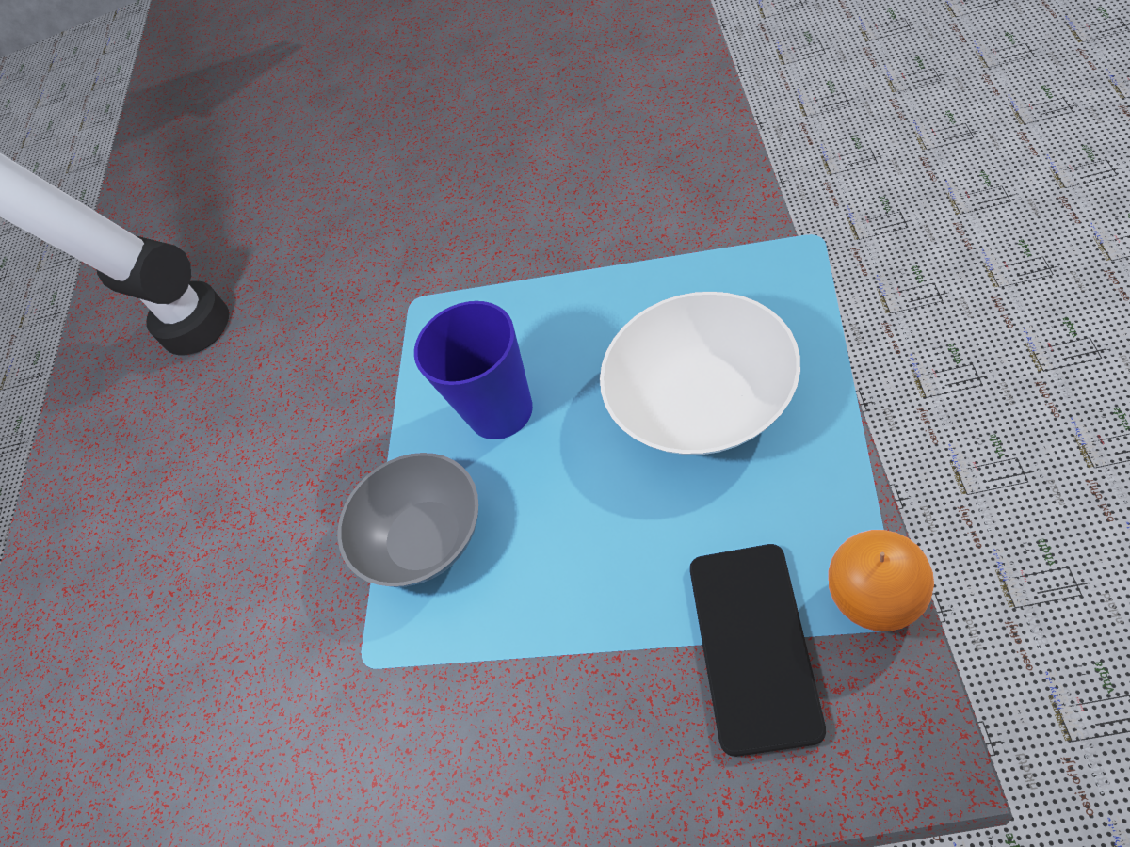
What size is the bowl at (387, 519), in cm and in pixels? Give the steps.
Real size ≈ 11.0 cm
Endpoints: (339, 519), (476, 519)
Apparent size = 476 − 339 = 137 px
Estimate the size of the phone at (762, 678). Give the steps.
Real size ≈ 14.0 cm
Endpoints: (740, 548), (775, 750)
Apparent size = √((775 − 740)² + (750 − 548)²) = 205 px
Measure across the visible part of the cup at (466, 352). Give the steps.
Real size ≈ 11.3 cm
Endpoints: (455, 305), (487, 437)
Apparent size = √((487 − 455)² + (437 − 305)²) = 136 px
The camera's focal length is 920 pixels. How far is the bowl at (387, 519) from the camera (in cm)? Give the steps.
Distance = focal length × real size ÷ apparent size = 920 × 11.0 ÷ 137 = 73.9 cm
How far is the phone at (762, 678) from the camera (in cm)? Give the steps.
Distance = focal length × real size ÷ apparent size = 920 × 14.0 ÷ 205 = 62.8 cm
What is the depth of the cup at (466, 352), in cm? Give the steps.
Distance = focal length × real size ÷ apparent size = 920 × 11.3 ÷ 136 = 76.4 cm
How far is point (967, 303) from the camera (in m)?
1.851
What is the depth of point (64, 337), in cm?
99.5
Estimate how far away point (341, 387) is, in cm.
85.8
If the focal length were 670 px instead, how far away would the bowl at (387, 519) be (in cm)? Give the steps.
Distance = focal length × real size ÷ apparent size = 670 × 11.0 ÷ 137 = 53.8 cm
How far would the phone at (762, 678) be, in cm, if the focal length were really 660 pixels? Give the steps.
Distance = focal length × real size ÷ apparent size = 660 × 14.0 ÷ 205 = 45.1 cm
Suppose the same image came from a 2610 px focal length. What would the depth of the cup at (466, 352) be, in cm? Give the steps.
Distance = focal length × real size ÷ apparent size = 2610 × 11.3 ÷ 136 = 216.9 cm
